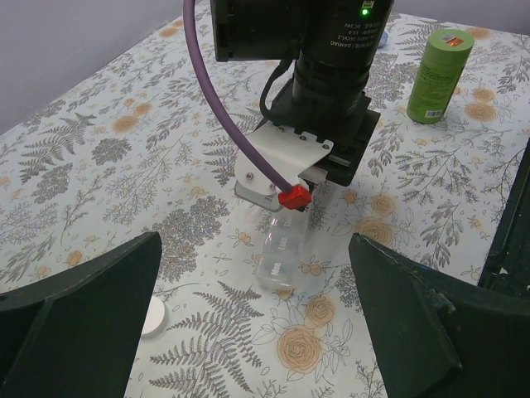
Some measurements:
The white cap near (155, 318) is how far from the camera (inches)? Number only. 12.6
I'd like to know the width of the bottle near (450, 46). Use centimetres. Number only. 4.7
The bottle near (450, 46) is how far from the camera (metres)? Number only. 0.369
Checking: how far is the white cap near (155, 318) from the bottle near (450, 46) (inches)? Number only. 17.3
